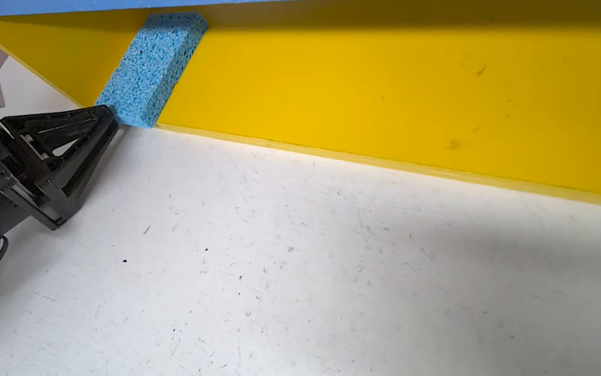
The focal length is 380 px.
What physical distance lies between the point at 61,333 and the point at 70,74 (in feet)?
0.762

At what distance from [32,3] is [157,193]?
15.1 centimetres

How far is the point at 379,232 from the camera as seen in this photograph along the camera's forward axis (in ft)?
0.787

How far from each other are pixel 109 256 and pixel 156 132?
0.383ft

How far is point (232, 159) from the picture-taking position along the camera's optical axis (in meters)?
0.317

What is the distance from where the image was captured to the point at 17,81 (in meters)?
0.545

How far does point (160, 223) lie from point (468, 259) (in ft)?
0.785

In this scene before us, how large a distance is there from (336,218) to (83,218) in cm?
25.3

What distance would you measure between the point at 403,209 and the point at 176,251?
0.178 m

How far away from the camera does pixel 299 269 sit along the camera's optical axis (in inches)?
9.89

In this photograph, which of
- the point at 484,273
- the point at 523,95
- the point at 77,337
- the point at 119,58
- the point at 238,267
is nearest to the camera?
the point at 484,273

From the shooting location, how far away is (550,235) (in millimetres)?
200

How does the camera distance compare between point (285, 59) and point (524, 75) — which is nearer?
point (524, 75)

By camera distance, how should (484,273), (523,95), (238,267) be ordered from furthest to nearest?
(238,267)
(523,95)
(484,273)

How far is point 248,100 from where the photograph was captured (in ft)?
1.055

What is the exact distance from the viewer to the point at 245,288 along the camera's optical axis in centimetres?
26.2

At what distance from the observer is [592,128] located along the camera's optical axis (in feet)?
0.663

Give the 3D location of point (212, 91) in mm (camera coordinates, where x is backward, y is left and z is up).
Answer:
(-345, 79, 81)

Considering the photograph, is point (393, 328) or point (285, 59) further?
point (285, 59)

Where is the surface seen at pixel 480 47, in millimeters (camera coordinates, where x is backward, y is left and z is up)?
(-252, -122, 89)

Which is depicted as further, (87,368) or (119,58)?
(119,58)

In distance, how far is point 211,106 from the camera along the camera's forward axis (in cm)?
33.7

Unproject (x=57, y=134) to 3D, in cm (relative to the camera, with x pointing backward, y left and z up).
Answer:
(-35.2, 22.1, 4.5)
